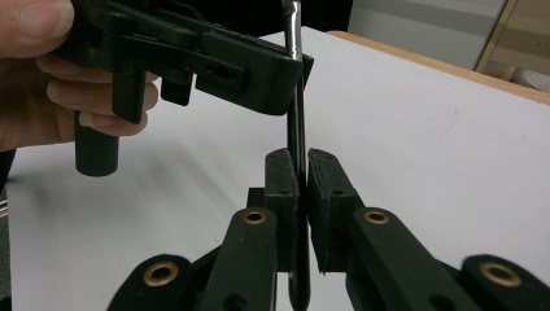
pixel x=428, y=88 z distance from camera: 36 centimetres
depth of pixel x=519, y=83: 156 centimetres
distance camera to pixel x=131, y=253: 18 centimetres
